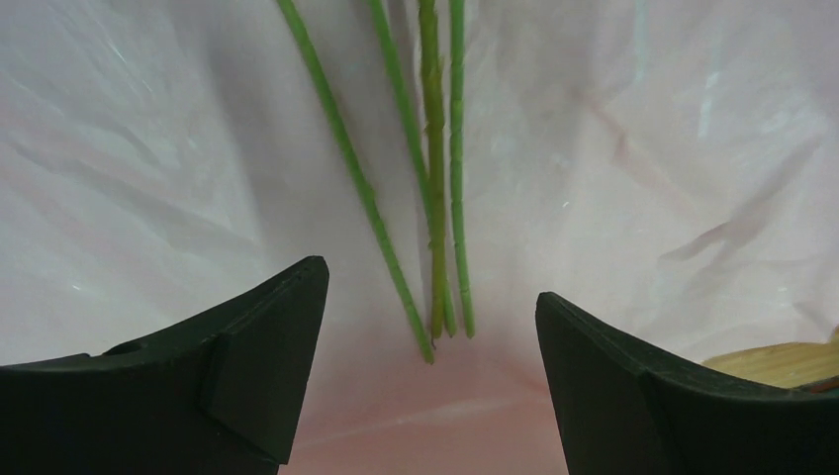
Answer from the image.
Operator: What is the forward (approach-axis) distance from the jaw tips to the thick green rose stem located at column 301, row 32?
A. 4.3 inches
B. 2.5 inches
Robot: B
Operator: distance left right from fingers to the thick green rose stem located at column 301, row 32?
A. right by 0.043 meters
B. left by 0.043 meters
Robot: B
